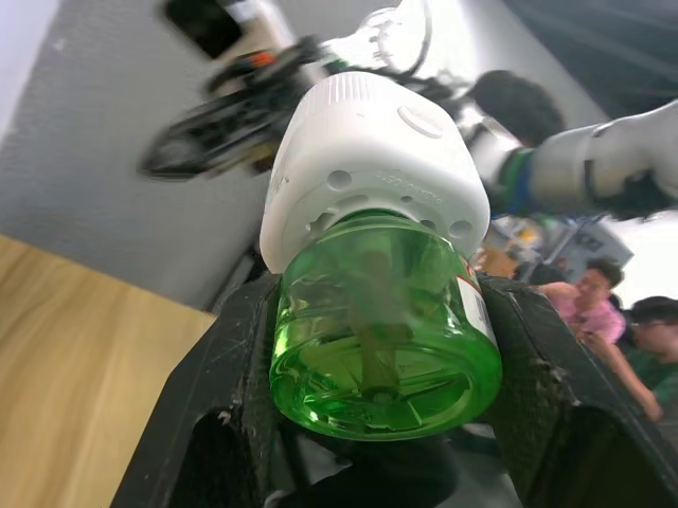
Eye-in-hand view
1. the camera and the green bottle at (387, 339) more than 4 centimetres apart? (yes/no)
yes
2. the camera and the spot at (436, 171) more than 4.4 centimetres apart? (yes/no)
yes
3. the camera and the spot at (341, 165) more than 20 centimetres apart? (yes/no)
no
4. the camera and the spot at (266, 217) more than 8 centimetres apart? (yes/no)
yes
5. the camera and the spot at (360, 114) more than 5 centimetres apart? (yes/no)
yes
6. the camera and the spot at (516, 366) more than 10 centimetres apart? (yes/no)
no
